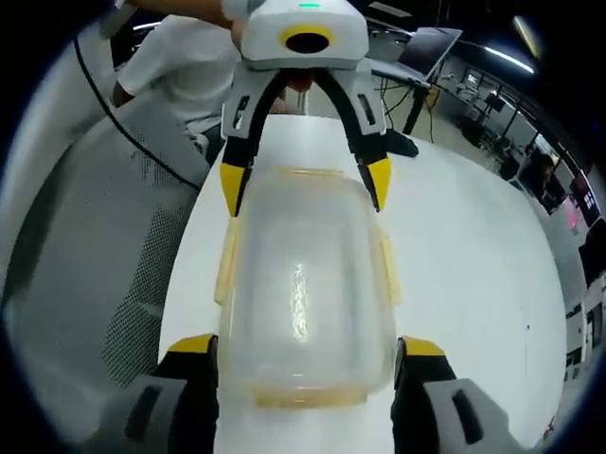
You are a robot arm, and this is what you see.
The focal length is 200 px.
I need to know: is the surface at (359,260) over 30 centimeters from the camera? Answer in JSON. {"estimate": false}
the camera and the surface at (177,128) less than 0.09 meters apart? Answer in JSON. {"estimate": false}
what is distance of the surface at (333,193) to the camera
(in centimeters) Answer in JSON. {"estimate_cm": 19.0}
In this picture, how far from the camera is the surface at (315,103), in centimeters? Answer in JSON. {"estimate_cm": 200.8}
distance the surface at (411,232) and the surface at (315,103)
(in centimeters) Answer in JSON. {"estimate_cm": 243.3}
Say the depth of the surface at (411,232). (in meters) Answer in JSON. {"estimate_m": 0.242}
